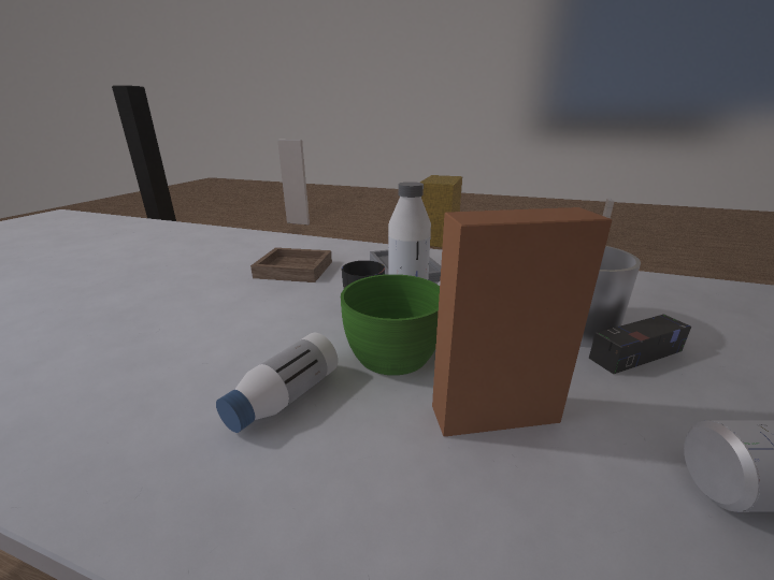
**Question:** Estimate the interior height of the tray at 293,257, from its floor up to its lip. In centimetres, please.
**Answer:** 1.3

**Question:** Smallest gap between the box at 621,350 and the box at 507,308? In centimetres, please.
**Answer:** 8.8

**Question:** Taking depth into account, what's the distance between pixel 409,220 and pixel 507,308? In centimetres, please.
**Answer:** 22.0

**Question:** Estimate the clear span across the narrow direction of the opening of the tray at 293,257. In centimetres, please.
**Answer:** 7.2

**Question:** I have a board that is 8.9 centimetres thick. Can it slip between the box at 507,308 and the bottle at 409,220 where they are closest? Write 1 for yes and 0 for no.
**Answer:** 1

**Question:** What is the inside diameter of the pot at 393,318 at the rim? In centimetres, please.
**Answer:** 9.8

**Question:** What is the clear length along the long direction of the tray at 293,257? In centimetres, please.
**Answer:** 8.5

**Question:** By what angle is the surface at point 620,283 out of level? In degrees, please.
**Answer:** 90

